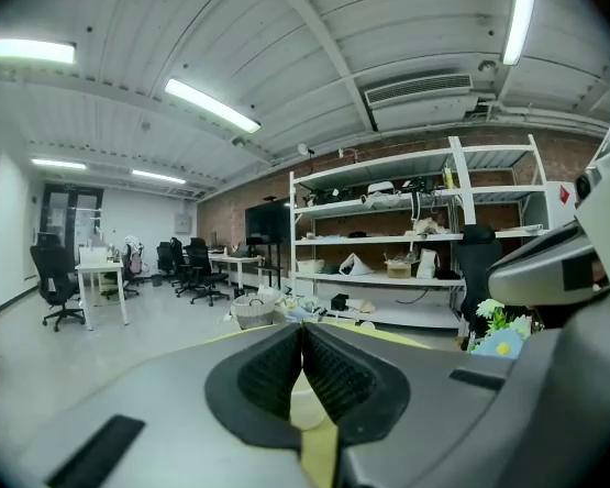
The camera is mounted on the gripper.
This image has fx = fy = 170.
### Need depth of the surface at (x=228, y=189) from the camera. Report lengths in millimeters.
Close to 4611 mm.

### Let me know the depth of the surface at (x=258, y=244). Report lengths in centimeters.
About 327.4 cm.

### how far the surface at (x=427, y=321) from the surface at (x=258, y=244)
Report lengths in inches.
Straight line: 118.3 in.

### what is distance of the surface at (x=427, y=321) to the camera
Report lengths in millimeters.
It's 1577 mm away.

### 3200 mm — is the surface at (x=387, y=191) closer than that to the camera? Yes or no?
yes

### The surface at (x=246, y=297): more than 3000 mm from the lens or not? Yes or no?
no

